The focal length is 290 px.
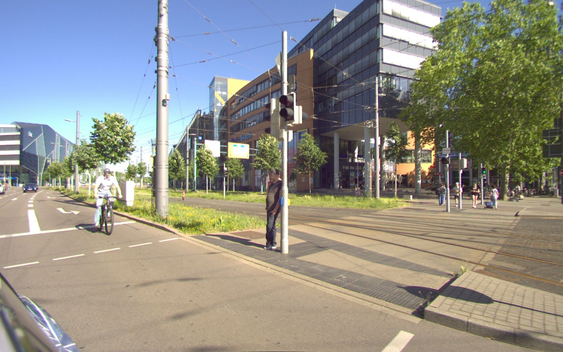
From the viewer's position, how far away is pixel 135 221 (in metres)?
10.8

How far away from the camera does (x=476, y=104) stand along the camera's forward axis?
25.1 meters

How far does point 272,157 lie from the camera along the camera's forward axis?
29.2 metres

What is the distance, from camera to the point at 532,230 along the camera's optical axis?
10.2 meters

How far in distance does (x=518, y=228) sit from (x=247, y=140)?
56.6 metres

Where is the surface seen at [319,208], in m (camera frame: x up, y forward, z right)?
(-2.23, 20.14, 2.91)

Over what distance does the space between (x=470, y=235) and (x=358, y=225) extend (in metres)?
3.72

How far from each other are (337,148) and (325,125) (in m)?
4.88

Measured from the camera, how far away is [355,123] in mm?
42149

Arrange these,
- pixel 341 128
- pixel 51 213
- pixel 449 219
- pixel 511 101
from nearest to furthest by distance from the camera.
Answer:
pixel 449 219 < pixel 51 213 < pixel 511 101 < pixel 341 128

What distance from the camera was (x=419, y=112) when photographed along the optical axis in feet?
108

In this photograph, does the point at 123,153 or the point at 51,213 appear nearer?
the point at 51,213

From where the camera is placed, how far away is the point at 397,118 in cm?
3230

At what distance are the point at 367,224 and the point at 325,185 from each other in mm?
41245

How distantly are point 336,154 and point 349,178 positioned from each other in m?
12.0

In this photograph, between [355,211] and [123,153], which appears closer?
[355,211]

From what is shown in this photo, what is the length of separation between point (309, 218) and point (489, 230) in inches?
275

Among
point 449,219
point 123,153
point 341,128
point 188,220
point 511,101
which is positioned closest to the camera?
point 188,220

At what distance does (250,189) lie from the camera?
6189 centimetres

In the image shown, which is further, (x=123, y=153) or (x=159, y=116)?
(x=123, y=153)

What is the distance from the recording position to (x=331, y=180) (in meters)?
51.7

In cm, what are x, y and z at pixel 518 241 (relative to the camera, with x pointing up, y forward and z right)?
(-184, 827, 683)

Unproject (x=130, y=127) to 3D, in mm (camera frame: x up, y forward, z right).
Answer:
(3098, 19765, -9948)
